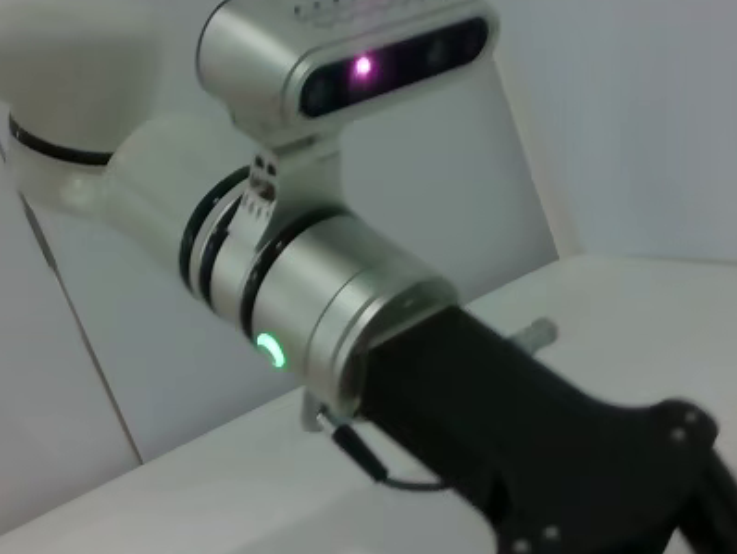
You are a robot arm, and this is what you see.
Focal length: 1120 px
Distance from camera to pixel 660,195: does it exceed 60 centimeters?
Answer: Yes
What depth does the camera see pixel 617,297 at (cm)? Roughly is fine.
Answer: ~81 centimeters
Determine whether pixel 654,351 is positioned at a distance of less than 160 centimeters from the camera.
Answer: Yes
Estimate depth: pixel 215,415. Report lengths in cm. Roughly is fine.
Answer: ~85 centimeters
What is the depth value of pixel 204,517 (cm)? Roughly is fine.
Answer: ~69 centimeters
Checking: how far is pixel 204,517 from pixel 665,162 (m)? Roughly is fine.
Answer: ~0.41 meters
